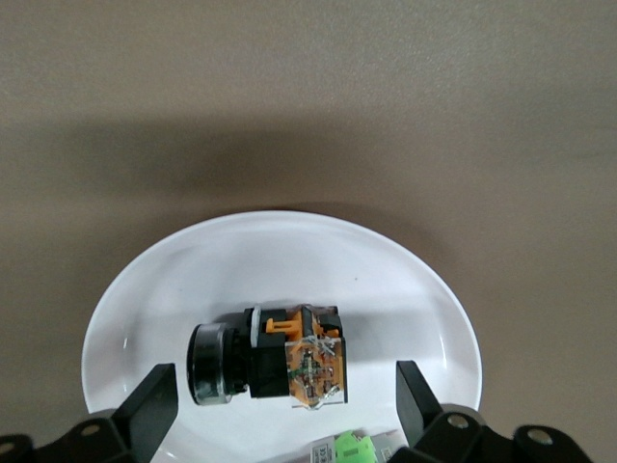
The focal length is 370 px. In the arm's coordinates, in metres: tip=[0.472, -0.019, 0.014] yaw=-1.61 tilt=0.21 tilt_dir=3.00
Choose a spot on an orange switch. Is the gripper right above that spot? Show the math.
Orange switch: at (280, 355)
Where the gripper would land: (285, 368)
Offset right in the picture ≈ -0.002 m
Offset up in the picture ≈ 0.013 m
Picture right, in the arm's axes = (cos(yaw), sin(yaw)) = (cos(-1.61), sin(-1.61)) = (-0.039, -0.999)
Picture up, in the arm's axes = (-sin(yaw), cos(yaw)) = (0.999, -0.039)
Move = offset right * picture right + offset up * picture up = -0.002 * (-0.039, -0.999) + 0.013 * (0.999, -0.039) = (0.013, 0.001) m
New position = tip + move = (0.472, -0.019) + (0.013, 0.001) = (0.485, -0.018) m
Distance to move = sqrt(0.013^2 + 0.001^2) = 0.013 m
Lined up (within 0.02 m)? 0.013 < 0.02, so yes
